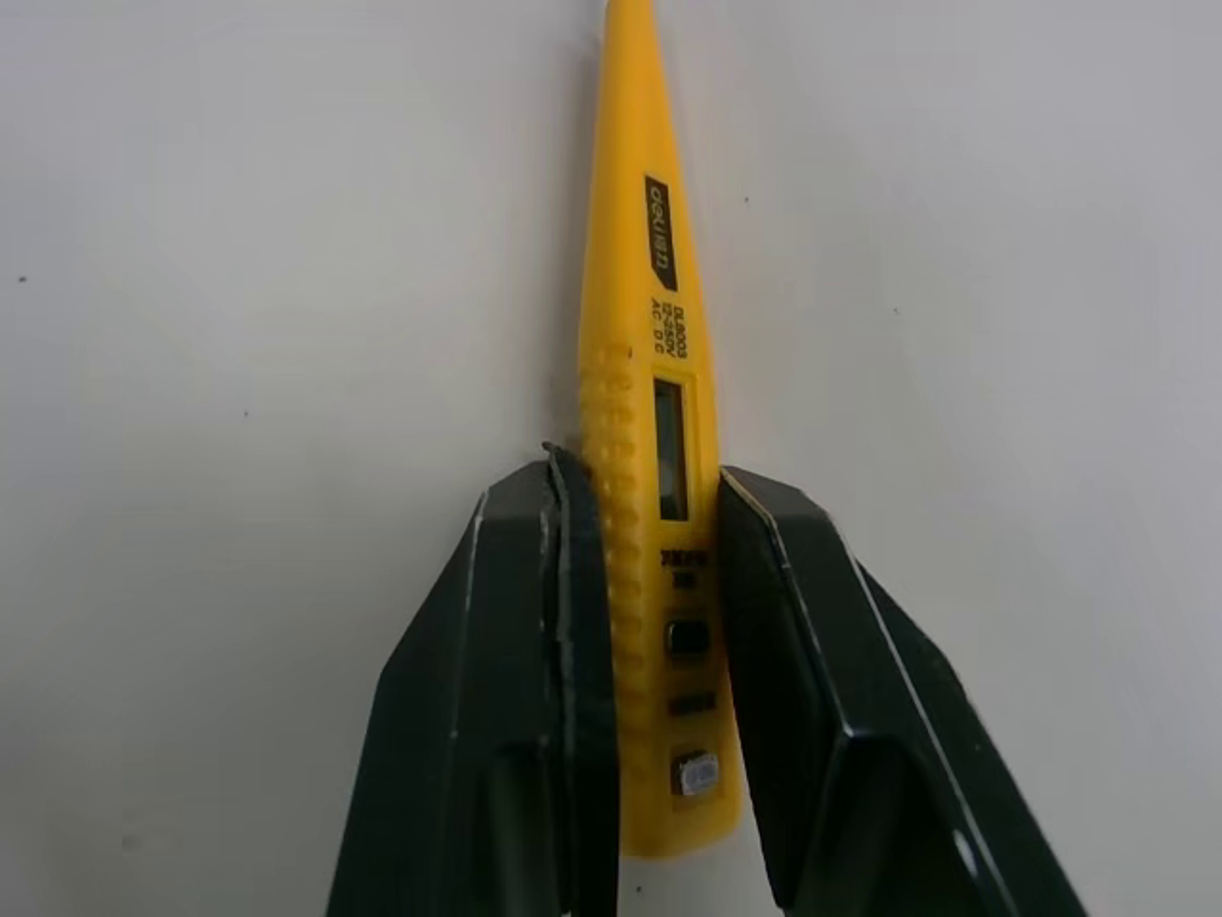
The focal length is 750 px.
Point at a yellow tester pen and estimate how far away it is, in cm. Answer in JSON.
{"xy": [638, 251], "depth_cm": 9.8}
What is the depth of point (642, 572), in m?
0.08
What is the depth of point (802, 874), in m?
0.07
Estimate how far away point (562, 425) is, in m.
0.10
